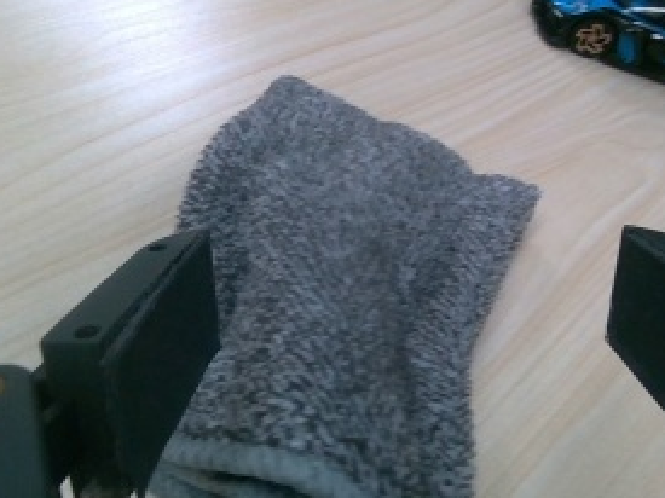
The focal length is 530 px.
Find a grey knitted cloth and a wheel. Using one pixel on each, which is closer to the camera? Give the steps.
Grey knitted cloth: pixel (363, 233), depth ≈ 13.4 cm
Wheel: pixel (591, 32), depth ≈ 26.7 cm
Compare the depths: 13.4 < 26.7
Answer: grey knitted cloth
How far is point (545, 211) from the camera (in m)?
0.21
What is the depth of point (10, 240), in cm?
16.4
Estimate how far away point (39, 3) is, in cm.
23.0
